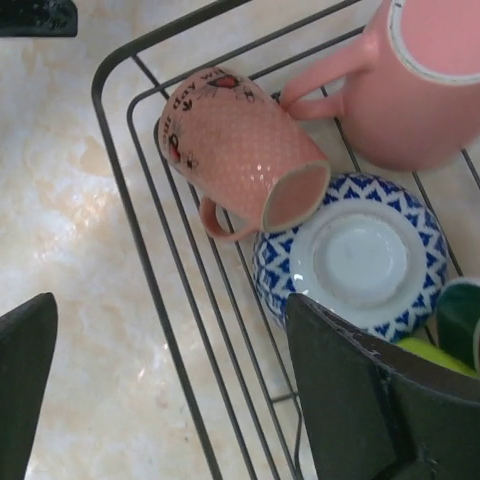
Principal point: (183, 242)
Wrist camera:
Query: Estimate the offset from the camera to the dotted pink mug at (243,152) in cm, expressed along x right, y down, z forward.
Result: (2.9, -4.4, 21.1)
